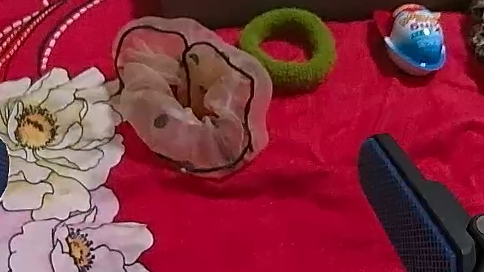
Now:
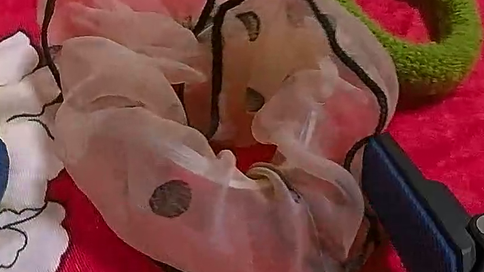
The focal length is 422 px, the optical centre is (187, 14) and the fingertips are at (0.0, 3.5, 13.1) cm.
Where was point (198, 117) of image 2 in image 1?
[180, 94]
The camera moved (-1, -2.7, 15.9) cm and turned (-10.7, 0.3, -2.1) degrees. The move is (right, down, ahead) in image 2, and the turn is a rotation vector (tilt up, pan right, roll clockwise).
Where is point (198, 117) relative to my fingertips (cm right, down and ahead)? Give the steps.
In image 1: (180, 94)
Lens distortion: small
Corrected for the turn = (180, 94) rotated by (10.7, -0.3, 2.1) degrees = (176, 14)
Disparity in y = 14 - 117 = -103 px
Pixels from centre = 14 - 14 = 0 px
Depth = (focal length * move down - pixels from centre * move ahead) / disparity = (422 * (-2.7) - 0 * 15.9) / (-103) = (-1139.4 - 0) / (-103) = -1139.4 / (-103) = 11.1 cm
Right of the camera = (x - centre x) * depth / focal length = (198 - 187) * 11.1 / 422 = 0.3 cm
Down from the camera = (y - centre y) * depth / focal length = (117 - 14) * 11.1 / 422 = 2.7 cm
From the fingertips = (right, down, depth) - fingertips = (0.3, 2.7, 11.1) - (0.0, 3.5, 13.1) = (0.3, -0.8, -2.0) cm
If I closed now, would that point be between the fingertips? maybe
